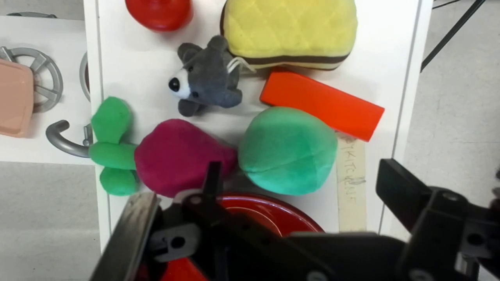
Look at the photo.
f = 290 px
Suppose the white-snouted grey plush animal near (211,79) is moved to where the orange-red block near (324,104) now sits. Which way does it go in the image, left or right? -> right
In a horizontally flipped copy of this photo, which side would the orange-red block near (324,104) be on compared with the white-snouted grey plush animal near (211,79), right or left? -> left
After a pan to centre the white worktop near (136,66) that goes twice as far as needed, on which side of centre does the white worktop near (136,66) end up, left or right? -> right
